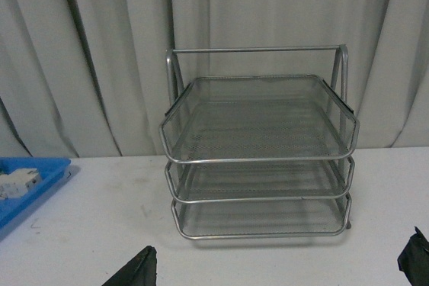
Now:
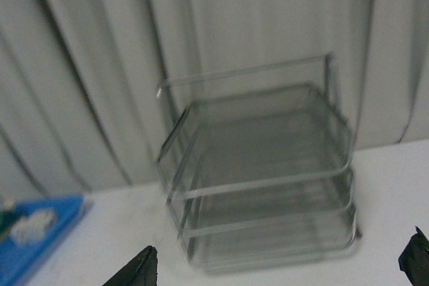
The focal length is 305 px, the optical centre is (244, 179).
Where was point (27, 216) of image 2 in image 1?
[7, 172]
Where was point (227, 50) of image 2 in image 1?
[239, 29]
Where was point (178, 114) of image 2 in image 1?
[183, 85]
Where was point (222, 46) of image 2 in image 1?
[235, 24]
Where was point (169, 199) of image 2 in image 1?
[168, 166]
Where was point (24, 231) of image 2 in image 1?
[2, 187]
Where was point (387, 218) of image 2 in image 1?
[376, 213]
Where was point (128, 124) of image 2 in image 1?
[127, 91]
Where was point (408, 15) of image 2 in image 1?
[418, 21]
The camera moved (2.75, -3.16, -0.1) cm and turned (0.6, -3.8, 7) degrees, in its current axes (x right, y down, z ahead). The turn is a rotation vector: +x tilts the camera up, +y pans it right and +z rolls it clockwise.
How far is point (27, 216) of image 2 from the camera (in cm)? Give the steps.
Match in image 1: (7, 172)
Lens distortion: small
Corrected for the turn = (7, 172) rotated by (-0.6, 3.8, -7) degrees = (39, 202)
Shift in y = 202 - 216 = -14 px
Pixels from centre = 202 - 179 = 23 px
Depth = (focal length * move down - pixels from centre * move ahead) / shift = (305 * (-3.16) - 23 * (-0.1)) / (-14) = (-963.8 - (-2.3)) / (-14) = -961.5 / (-14) = 68.7 cm
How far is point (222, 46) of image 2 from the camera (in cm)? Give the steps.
Match in image 1: (235, 24)
Lens distortion: small
Corrected for the turn = (235, 24) rotated by (-0.6, 3.8, -7) degrees = (237, 29)
Shift in y = 29 - 46 = -17 px
Pixels from centre = 29 - 179 = -150 px
Depth = (focal length * move down - pixels from centre * move ahead) / shift = (305 * (-3.16) - (-150) * (-0.1)) / (-17) = (-963.8 - 15) / (-17) = -978.8 / (-17) = 57.6 cm
